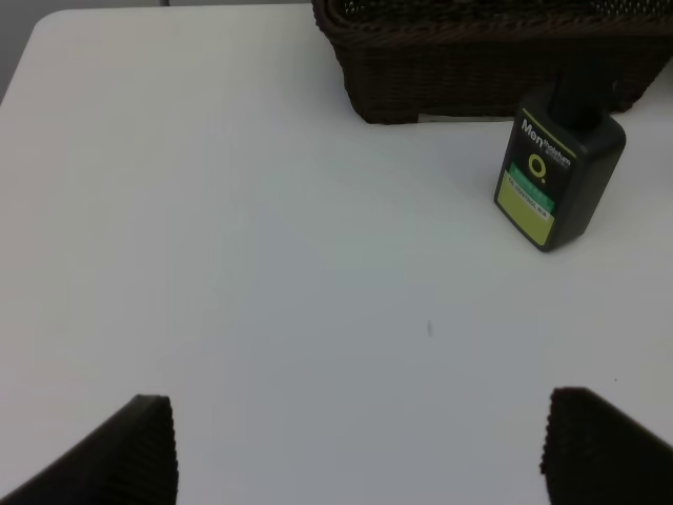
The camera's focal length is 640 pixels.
### is the gripper right of the dark green bottle
Reply YES or NO.
NO.

### What translation, sideways and vertical only, points the jaws at the dark brown basket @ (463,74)? Use m. Positive means right and down.
(0.089, -0.014)

### The dark brown basket — how far ahead of the fingertips along the approach axis? Use m.
0.387

### How far is the dark green bottle in front of your fingers, counting only the gripper's forward direction? Use m.
0.269

